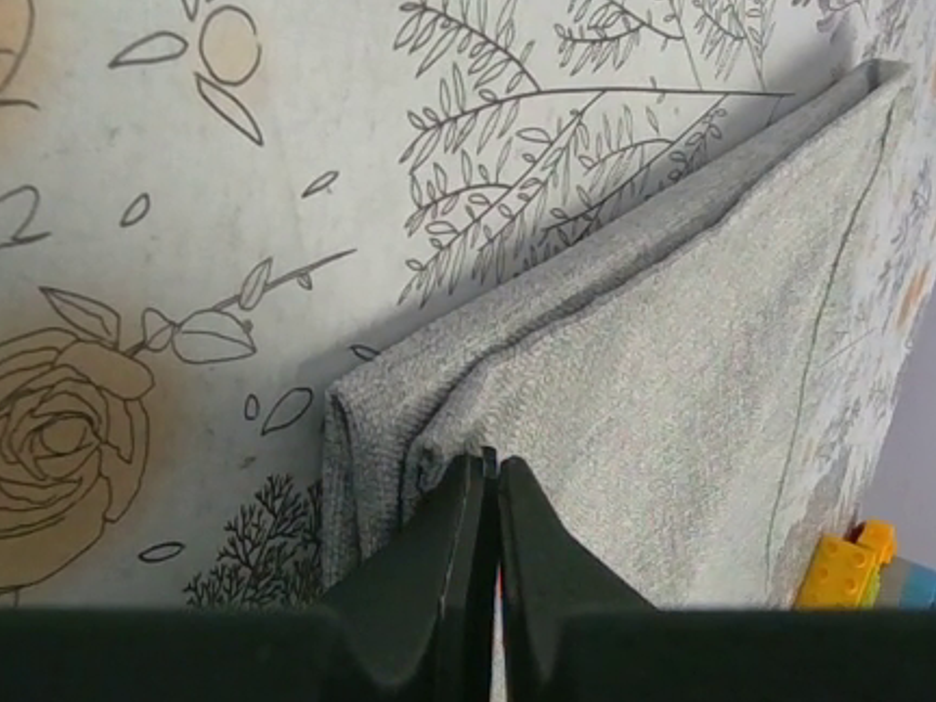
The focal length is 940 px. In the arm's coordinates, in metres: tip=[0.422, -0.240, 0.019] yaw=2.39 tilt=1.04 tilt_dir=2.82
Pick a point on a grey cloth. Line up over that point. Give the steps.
Grey cloth: pixel (622, 369)
Where the gripper would land: (454, 451)
Error right in the image ≈ 0.045 m
Error up in the image ≈ -0.003 m
Image right, in the arm's axes = (cos(yaw), sin(yaw)) = (cos(2.39), sin(2.39)) = (-0.731, 0.683)
Image up, in the arm's axes = (-sin(yaw), cos(yaw)) = (-0.683, -0.731)
Move = error right · image right + error up · image up = 0.045 · (-0.731, 0.683) + (-0.003) · (-0.683, -0.731) = (-0.031, 0.033) m
New position = tip + move = (0.422, -0.240) + (-0.031, 0.033) = (0.391, -0.207) m
Length of the move = √((-0.031)² + 0.033²) = 0.045 m
Lined up before the move (within 0.02 m)? 0.045 ≥ 0.02, so no
